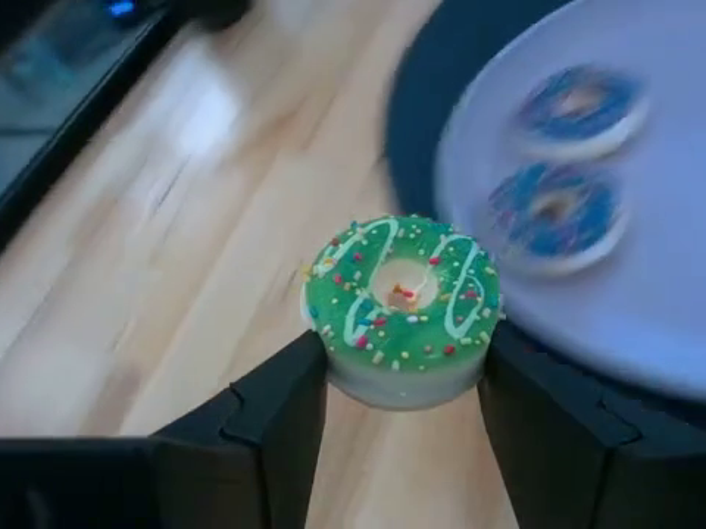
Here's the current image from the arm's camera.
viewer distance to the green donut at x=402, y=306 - 3.7 inches
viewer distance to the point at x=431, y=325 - 3.6 inches
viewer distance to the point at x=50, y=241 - 13.9 inches
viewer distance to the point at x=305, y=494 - 3.3 inches
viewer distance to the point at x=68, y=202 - 14.8 inches
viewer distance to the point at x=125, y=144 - 15.4 inches
